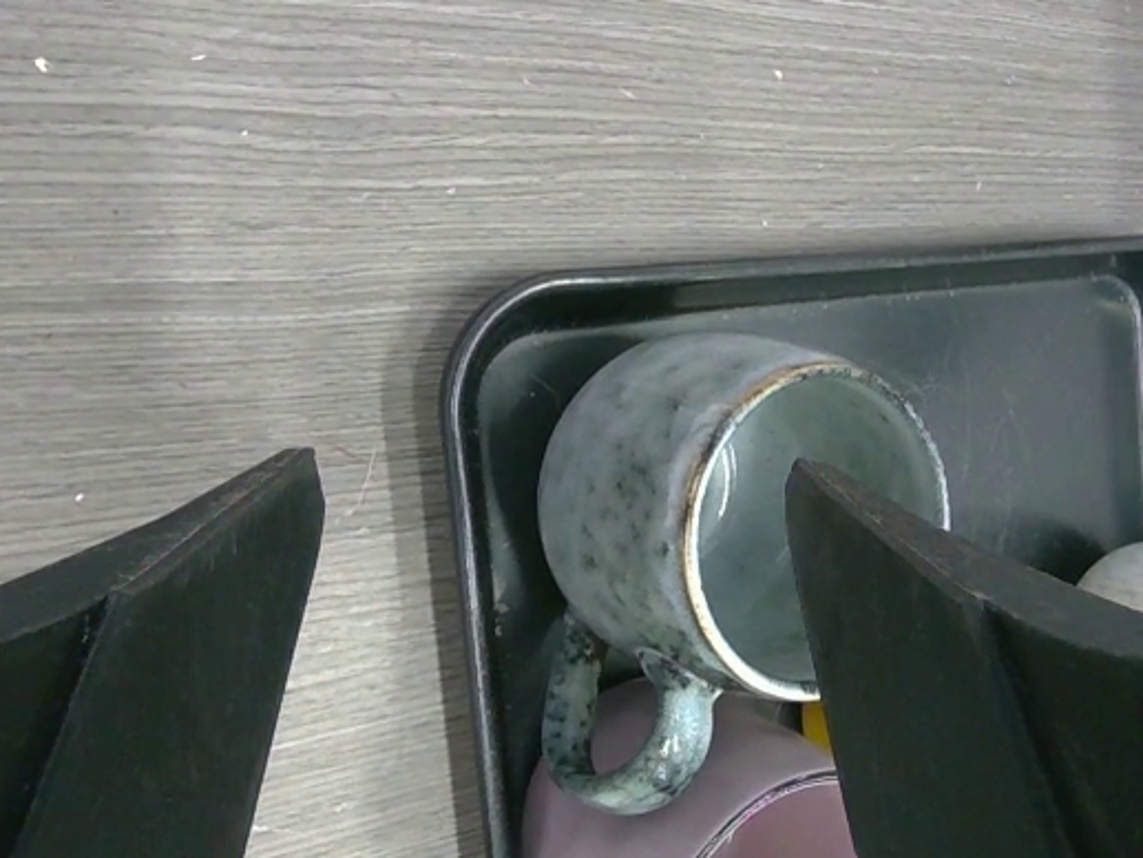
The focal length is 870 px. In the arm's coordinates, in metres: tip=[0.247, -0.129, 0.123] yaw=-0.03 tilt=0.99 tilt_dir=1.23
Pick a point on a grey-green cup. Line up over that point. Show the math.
Grey-green cup: at (668, 458)
Spot straight below the gripper: (396, 444)
Gap right in the image ≈ 0.041 m
Gap up in the image ≈ -0.001 m
Image right, in the arm's axes = (cos(yaw), sin(yaw)) = (cos(-0.03), sin(-0.03)) = (1.000, -0.030)
Image up, in the arm's axes = (-sin(yaw), cos(yaw)) = (0.030, 1.000)
Move = gap right * image right + gap up * image up = 0.041 * (1.000, -0.030) + (-0.001) * (0.030, 1.000) = (0.041, -0.002) m
New position = tip + move = (0.247, -0.129) + (0.041, -0.002) = (0.288, -0.131) m
Length of the move = sqrt(0.041^2 + (-0.002)^2) = 0.041 m
Lined up already (within 0.02 m)? 0.041 >= 0.02, so no
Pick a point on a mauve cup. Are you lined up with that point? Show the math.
Mauve cup: at (757, 832)
Spot straight below the gripper: (396, 444)
Gap right in the image ≈ 0.072 m
Gap up in the image ≈ -0.093 m
Image right, in the arm's axes = (cos(yaw), sin(yaw)) = (cos(-0.03), sin(-0.03)) = (1.000, -0.030)
Image up, in the arm's axes = (-sin(yaw), cos(yaw)) = (0.030, 1.000)
Move = gap right * image right + gap up * image up = 0.072 * (1.000, -0.030) + (-0.093) * (0.030, 1.000) = (0.069, -0.095) m
New position = tip + move = (0.247, -0.129) + (0.069, -0.095) = (0.316, -0.224) m
Length of the move = sqrt(0.069^2 + (-0.095)^2) = 0.117 m
Lined up (within 0.02 m)? 0.117 >= 0.02, so no
